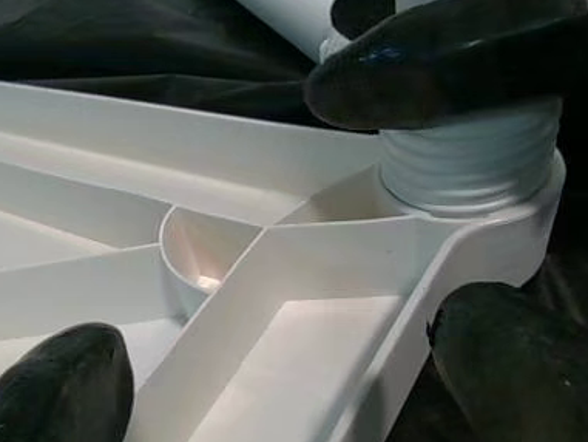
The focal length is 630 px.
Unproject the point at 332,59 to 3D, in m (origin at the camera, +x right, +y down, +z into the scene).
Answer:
(0.009, -0.039, 0.156)

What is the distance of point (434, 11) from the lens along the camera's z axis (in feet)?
0.454

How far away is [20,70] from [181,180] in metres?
0.165

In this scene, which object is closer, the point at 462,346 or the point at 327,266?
the point at 462,346

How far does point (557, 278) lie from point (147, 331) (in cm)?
11.8

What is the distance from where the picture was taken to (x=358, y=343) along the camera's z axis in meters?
0.161

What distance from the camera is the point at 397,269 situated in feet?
0.558

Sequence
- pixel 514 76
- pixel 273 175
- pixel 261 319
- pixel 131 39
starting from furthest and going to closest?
1. pixel 131 39
2. pixel 273 175
3. pixel 261 319
4. pixel 514 76

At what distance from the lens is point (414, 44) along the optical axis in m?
0.137

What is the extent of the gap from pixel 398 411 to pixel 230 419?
0.131ft

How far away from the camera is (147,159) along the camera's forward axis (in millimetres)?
246

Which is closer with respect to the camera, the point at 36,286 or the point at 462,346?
the point at 462,346

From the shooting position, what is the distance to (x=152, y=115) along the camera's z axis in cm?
23.8

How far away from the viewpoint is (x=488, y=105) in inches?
5.48

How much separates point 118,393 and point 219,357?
65 millimetres

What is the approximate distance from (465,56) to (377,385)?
0.228ft

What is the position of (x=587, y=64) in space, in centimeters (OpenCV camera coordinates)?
(5.5, -2.9, 12.7)

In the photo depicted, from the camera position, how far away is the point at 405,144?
0.166 meters

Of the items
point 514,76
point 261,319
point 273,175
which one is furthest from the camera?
point 273,175

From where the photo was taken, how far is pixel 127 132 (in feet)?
0.810

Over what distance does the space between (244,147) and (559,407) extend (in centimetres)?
16.2

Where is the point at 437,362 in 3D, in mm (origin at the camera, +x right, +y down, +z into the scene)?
(24, 24, 107)

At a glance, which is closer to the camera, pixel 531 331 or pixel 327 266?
pixel 531 331
